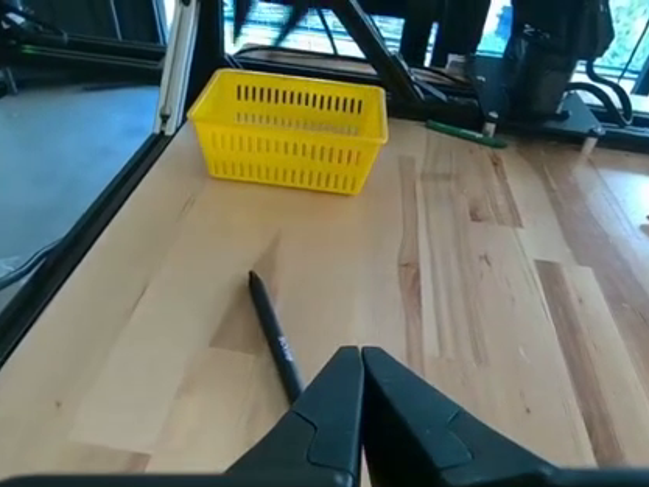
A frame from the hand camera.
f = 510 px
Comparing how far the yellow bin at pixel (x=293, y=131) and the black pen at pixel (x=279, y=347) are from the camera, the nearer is the black pen.
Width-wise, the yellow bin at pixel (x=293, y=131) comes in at 14 centimeters.
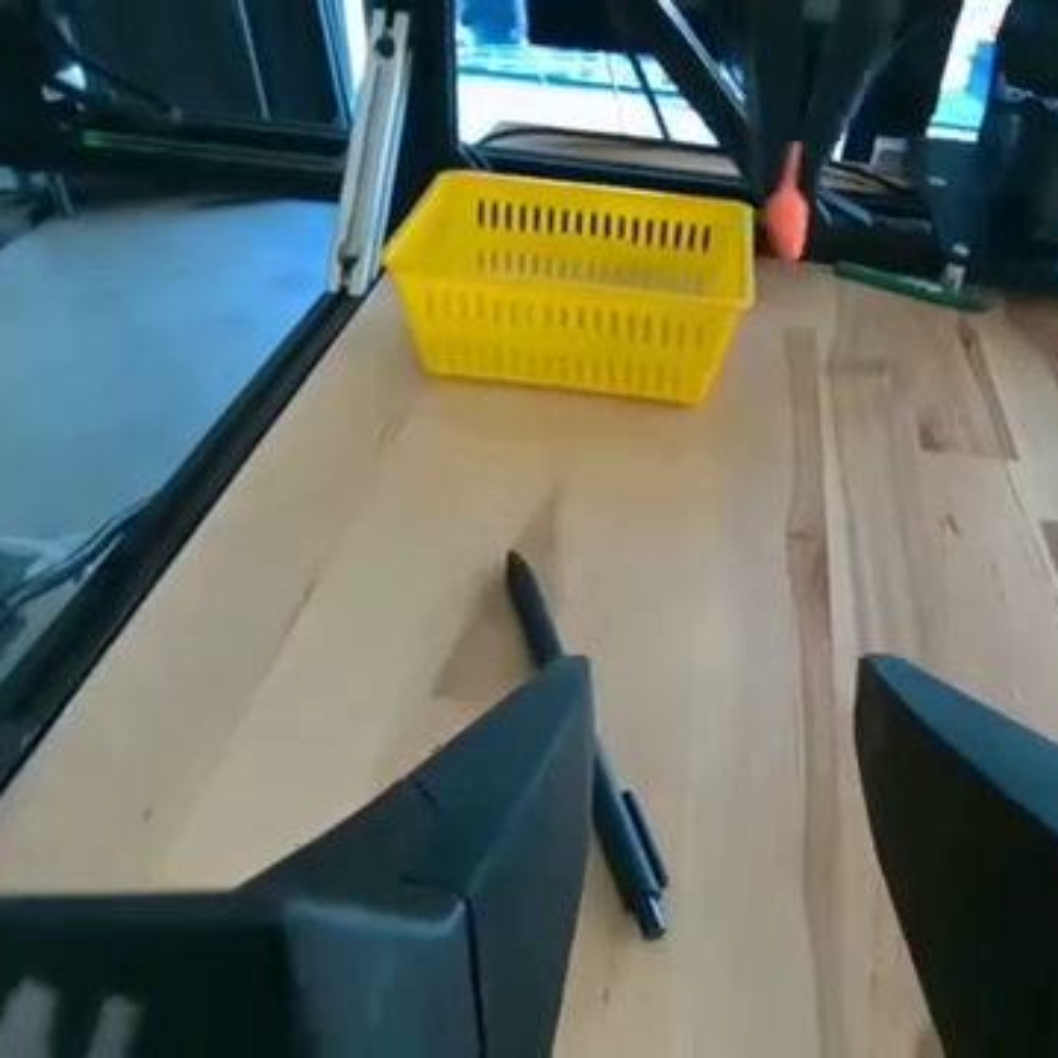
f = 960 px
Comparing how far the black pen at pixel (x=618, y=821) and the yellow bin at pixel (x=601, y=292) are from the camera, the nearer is the black pen.
